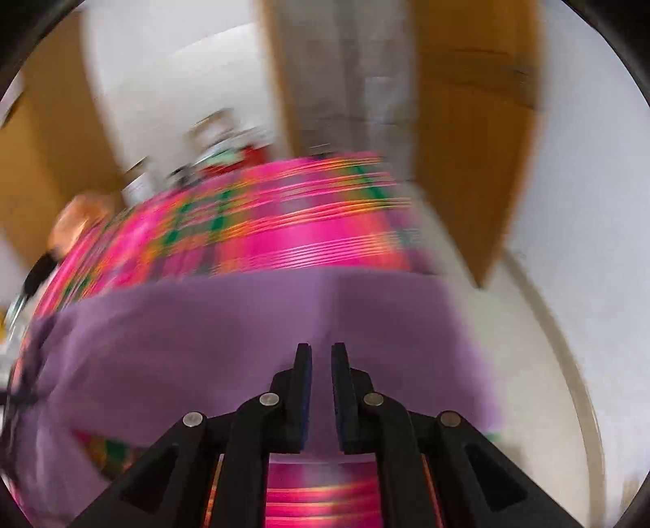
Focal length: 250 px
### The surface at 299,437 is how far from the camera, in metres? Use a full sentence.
The camera is separated from the surface at 299,437 by 0.066 metres.

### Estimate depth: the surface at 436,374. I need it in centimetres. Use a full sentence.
The camera is separated from the surface at 436,374 by 14.2 centimetres.

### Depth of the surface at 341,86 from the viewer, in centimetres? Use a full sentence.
The surface at 341,86 lies at roughly 111.6 centimetres from the camera.

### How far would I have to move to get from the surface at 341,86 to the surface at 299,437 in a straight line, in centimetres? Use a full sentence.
Going straight from the surface at 341,86 to the surface at 299,437 covers 160.7 centimetres.

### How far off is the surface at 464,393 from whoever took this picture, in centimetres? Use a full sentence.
The surface at 464,393 has a depth from the camera of 13.2 centimetres.

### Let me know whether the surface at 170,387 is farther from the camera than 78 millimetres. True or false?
True

